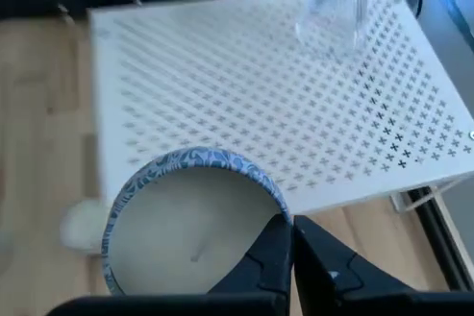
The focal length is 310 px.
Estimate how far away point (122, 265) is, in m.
0.105
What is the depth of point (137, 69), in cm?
26.8
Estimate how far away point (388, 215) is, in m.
0.400
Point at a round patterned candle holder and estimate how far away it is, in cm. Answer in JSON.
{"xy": [198, 202], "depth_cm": 11.1}
